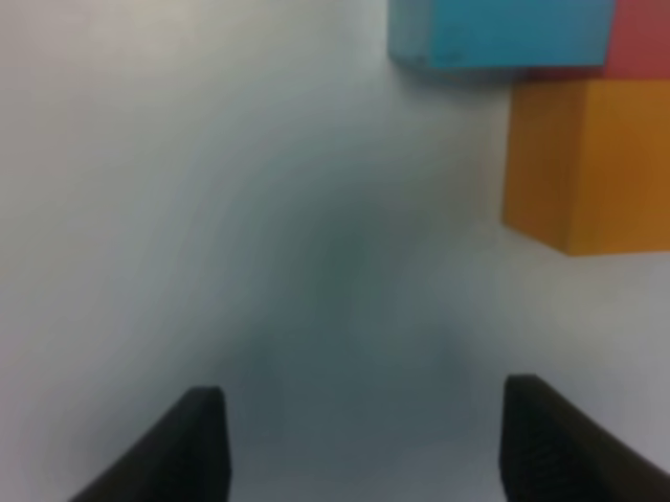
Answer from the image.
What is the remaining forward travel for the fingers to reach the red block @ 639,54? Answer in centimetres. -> 4.6 centimeters
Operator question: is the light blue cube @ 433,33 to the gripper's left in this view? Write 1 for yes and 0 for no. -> 0
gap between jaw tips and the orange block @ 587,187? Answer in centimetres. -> 7.6 centimeters
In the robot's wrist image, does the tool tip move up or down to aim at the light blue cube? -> Up
